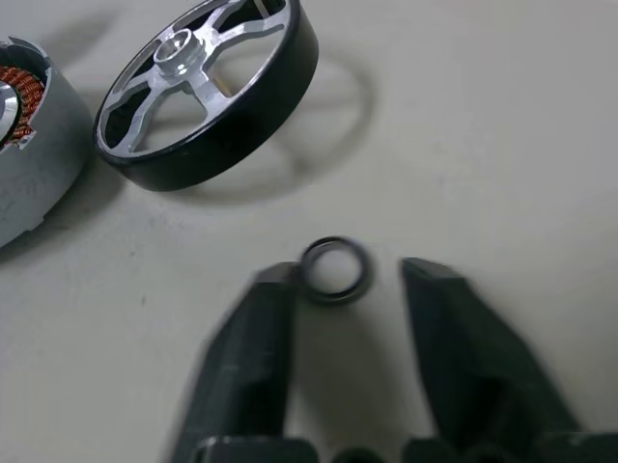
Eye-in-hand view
Prompt: camera to the rotor near (x=208, y=81) distance pls
Response: roughly 12.0 cm

Prompt: Could you estimate how far the housing near (x=34, y=145) is from the camera?
Response: roughly 12.2 cm

Prompt: What's the depth of pixel (x=98, y=348) in this frame?
Response: roughly 10.9 cm

Prompt: Does pixel (x=395, y=79) lie farther from the camera than pixel (x=68, y=285)?
Response: yes

Prompt: Estimate the distance that separates the housing near (x=34, y=145) and the rotor near (x=208, y=81).
Response: roughly 6.0 cm

Prompt: depth from camera for pixel (x=55, y=241)
Response: roughly 13.3 cm

Prompt: What's the straight distance from pixel (x=382, y=137) over to pixel (x=272, y=171)?
Response: roughly 4.0 cm

Prompt: How far into the scene is pixel (x=382, y=137), counting from the camera?
Response: roughly 13.2 cm

